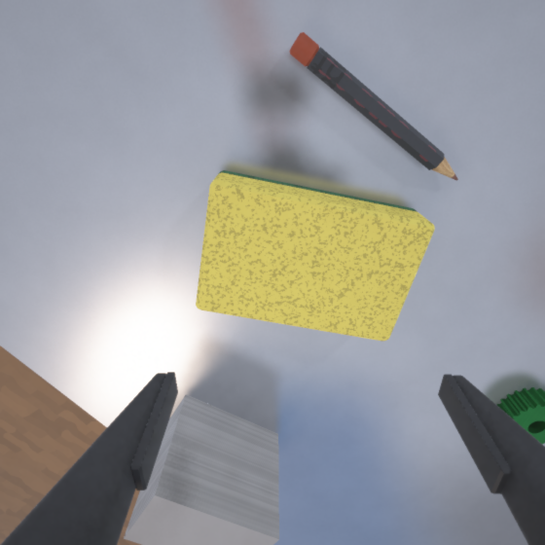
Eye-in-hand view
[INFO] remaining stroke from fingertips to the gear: 10 centimetres.
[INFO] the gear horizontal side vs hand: Right.
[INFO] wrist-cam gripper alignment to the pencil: 3 centimetres right / 7 centimetres up.
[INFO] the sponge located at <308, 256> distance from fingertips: 9 centimetres.
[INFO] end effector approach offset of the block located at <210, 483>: 6 centimetres.
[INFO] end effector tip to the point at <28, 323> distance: 22 centimetres.
